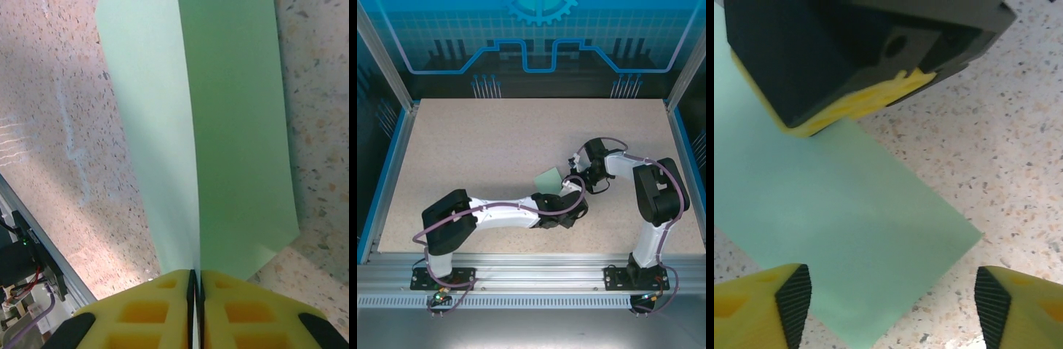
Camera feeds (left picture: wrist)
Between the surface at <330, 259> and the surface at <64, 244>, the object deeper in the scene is the surface at <64, 244>.
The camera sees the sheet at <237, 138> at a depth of 7.8 cm.
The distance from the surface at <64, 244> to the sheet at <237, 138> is 32.4 cm.
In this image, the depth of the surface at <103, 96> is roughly 16.0 cm.
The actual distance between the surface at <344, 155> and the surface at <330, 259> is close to 3.5 cm.
